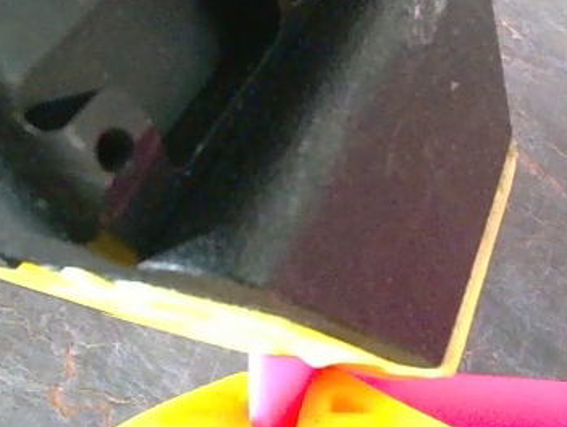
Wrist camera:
* **additional distance pixel [527, 314] beyond pixel [58, 367] (mm):** 83
* **excess range of pixel [201, 419] relative to pixel [109, 222] (mm):** 34
* **pixel [128, 272] z-depth (mm):** 48
* **depth to pixel [414, 123] (mm):** 63
